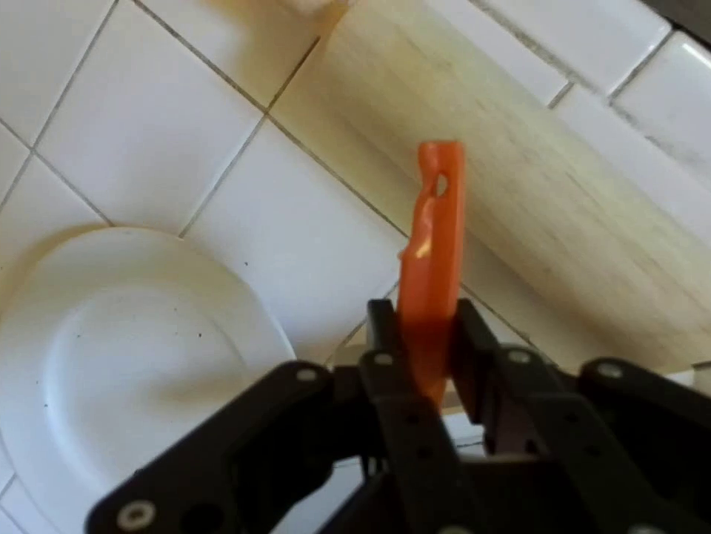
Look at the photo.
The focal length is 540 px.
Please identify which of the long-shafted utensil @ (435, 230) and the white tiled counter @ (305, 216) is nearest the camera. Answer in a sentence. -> Between the long-shafted utensil @ (435, 230) and the white tiled counter @ (305, 216), the lens is nearest to the long-shafted utensil.
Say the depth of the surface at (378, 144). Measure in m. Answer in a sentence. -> The distance between the lens and the surface at (378, 144) is 0.240 meters.
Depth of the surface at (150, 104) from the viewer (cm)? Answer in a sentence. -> Relative to the camera, the surface at (150, 104) sits at a depth of 30.6 centimeters.
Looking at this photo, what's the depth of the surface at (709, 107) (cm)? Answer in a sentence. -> From the lens, the surface at (709, 107) is about 24.6 centimeters away.
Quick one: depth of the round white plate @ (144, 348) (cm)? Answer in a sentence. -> The round white plate @ (144, 348) lies at roughly 31.7 centimeters from the camera.
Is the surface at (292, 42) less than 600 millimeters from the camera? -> Yep
